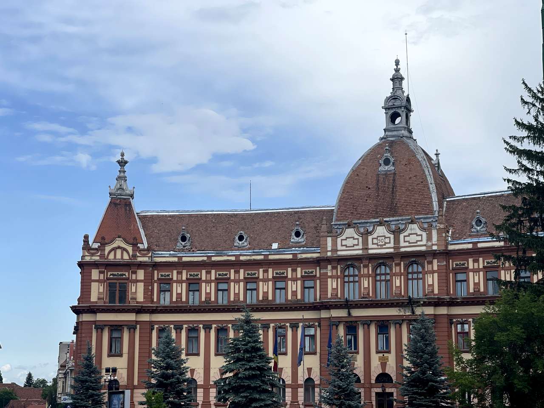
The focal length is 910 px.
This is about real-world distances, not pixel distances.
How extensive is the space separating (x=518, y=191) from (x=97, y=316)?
3726cm

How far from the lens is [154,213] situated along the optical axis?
261 ft

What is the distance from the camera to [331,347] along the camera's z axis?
6581cm

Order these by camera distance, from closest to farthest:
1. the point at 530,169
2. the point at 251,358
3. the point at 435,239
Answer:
the point at 530,169 < the point at 251,358 < the point at 435,239

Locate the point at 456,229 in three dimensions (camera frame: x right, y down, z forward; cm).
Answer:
(1437, 197, 7131)

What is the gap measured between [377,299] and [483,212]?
35.6 ft

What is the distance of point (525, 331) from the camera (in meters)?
47.9

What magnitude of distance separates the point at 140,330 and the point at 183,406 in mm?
12669

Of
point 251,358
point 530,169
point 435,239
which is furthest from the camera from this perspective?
point 435,239

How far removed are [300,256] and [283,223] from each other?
439 cm

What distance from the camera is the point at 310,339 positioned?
72.6 metres

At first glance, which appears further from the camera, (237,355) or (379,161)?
(379,161)

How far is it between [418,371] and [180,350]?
1687 cm

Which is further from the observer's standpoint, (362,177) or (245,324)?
(362,177)

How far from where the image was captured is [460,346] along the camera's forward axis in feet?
226

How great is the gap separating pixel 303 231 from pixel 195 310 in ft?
36.1

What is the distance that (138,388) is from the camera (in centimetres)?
7262

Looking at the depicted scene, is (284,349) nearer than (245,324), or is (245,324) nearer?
(245,324)

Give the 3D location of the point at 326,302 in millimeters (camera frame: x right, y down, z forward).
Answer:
(4230, 7714, 71375)

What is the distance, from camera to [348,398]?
60469 mm

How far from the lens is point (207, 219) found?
78.9 m

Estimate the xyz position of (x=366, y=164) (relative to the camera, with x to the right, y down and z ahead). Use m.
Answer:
(7.86, -3.28, 76.31)

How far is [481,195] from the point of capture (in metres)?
73.0
